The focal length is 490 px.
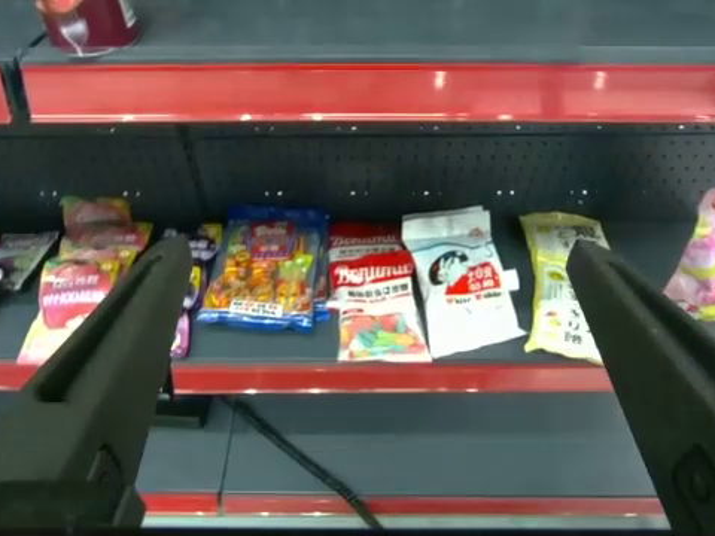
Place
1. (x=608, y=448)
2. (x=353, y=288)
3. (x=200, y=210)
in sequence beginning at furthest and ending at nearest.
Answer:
1. (x=608, y=448)
2. (x=200, y=210)
3. (x=353, y=288)

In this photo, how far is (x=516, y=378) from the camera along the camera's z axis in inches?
26.01

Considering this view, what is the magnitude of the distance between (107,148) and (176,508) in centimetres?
65.4

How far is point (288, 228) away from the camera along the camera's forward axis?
76.4 centimetres

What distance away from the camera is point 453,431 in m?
0.975

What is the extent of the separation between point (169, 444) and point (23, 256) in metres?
0.434

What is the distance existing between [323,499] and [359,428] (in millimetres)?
149

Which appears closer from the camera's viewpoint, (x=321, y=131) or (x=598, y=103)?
(x=598, y=103)

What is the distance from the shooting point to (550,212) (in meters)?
0.832

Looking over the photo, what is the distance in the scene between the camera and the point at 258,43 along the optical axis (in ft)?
1.203

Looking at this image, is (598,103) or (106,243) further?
(106,243)

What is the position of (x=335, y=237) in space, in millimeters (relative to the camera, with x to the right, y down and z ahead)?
(-36, -49, 794)

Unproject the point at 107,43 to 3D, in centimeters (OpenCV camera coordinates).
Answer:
(-18.3, -16.4, 35.5)

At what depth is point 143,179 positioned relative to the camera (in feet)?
2.515

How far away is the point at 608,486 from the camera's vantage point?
919 mm

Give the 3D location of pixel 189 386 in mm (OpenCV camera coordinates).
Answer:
(-223, 158, 642)

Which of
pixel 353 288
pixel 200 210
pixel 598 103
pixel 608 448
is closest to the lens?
pixel 598 103

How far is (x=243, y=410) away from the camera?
0.981 m

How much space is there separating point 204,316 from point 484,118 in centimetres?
45.4

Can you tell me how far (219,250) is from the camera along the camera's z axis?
0.731 m

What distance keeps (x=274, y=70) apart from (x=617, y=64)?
0.246 meters

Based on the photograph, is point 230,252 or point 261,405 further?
point 261,405

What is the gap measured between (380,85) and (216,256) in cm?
47.6
